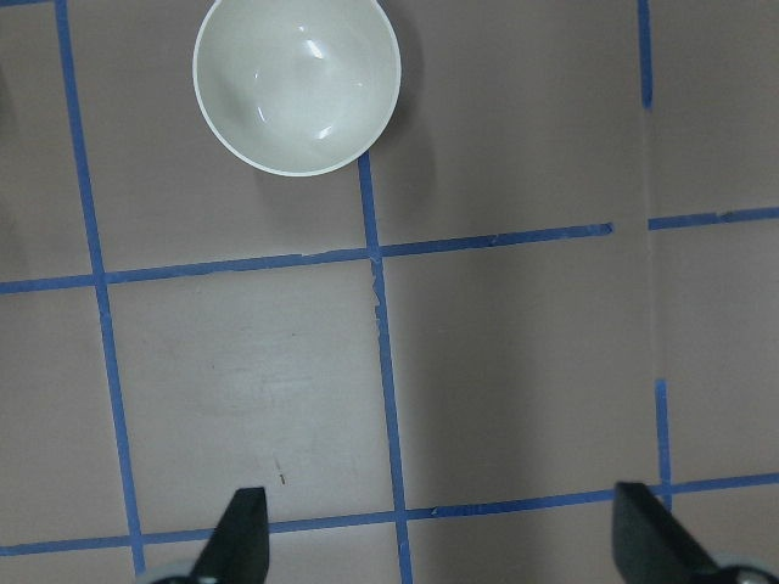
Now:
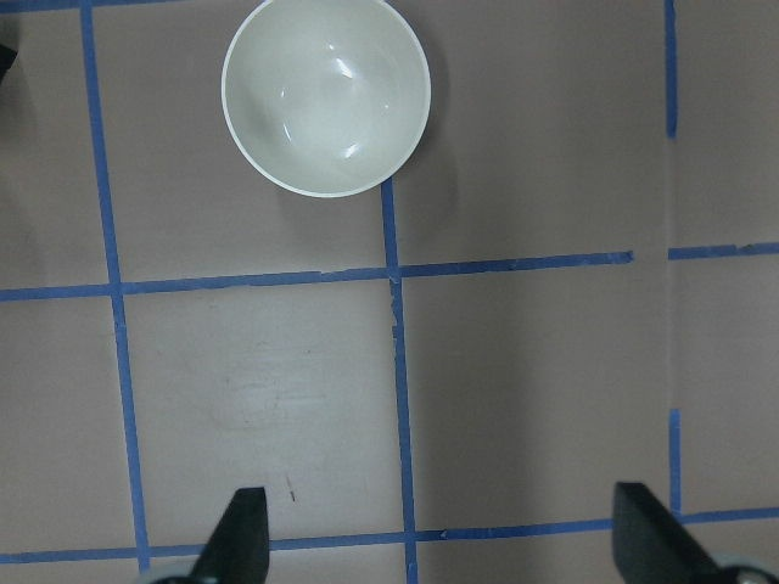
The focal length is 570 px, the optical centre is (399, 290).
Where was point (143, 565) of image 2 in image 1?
[137, 554]
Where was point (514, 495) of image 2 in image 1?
[503, 471]
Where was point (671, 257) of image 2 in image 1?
[651, 227]
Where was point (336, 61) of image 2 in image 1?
[307, 43]
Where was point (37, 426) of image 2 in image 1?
[27, 418]
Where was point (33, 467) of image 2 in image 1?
[25, 459]
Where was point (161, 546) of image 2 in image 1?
[153, 533]
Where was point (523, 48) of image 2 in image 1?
[494, 22]
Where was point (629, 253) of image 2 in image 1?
[609, 225]
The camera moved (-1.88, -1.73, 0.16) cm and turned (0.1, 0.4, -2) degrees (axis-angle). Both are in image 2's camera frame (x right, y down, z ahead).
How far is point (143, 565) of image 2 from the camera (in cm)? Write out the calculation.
Same point in image 1: (137, 554)
Lens distortion: small
Without the rotation = (137, 554) rotated by (-0.1, -0.4, 2) degrees = (123, 547)
Parallax in x = 123 - 143 = -20 px
Pixels from centre = 123 - 399 = -276 px
Depth = (focal length × move right - pixels from centre × move ahead) / parallax = (570 × (-1.88) - (-276) × 0.16) / (-20) = (-1071.6 - (-44.16)) / (-20) = -1027.44 / (-20) = 51.4 cm
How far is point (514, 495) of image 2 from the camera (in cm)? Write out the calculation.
Same point in image 1: (503, 471)
Lens distortion: small
Without the rotation = (503, 471) rotated by (-0.1, -0.4, 2) degrees = (493, 475)
Parallax in x = 493 - 514 = -21 px
Pixels from centre = 493 - 399 = 94 px
Depth = (focal length × move right - pixels from centre × move ahead) / parallax = (570 × (-1.88) - 94 × 0.16) / (-21) = (-1071.6 - 15.04) / (-21) = -1086.64 / (-21) = 51.7 cm
